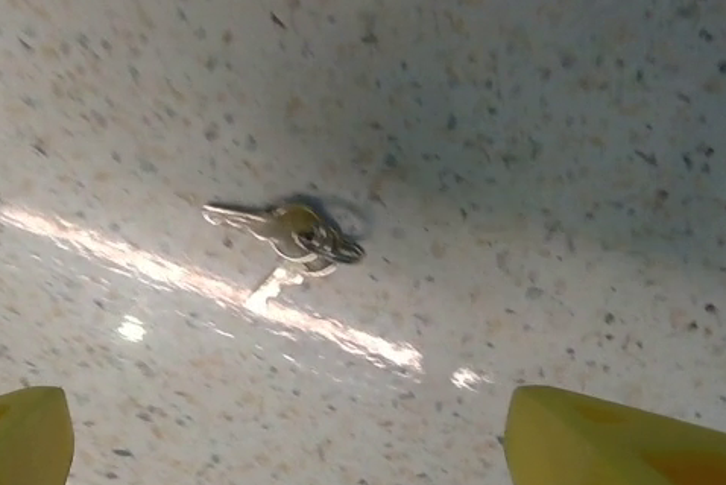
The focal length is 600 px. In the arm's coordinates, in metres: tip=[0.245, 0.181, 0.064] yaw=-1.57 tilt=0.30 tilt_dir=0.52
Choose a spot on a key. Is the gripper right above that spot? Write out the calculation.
Key: pixel (280, 231)
Where the gripper would land: (320, 291)
Offset right in the image ~ -0.010 m
Offset up in the image ~ 0.015 m
Image right, in the arm's axes = (cos(yaw), sin(yaw)) = (cos(-1.57), sin(-1.57)) = (0.001, -1.000)
Image up, in the arm's axes = (-sin(yaw), cos(yaw)) = (1.000, 0.001)
Move = offset right * image right + offset up * image up = -0.010 * (0.001, -1.000) + 0.015 * (1.000, 0.001) = (0.015, 0.010) m
New position = tip + move = (0.245, 0.181) + (0.015, 0.010) = (0.260, 0.191) m
Distance to move = sqrt(0.015**2 + 0.010**2) = 0.018 m
Lined up (within 0.02 m)? 0.018 < 0.02, so yes
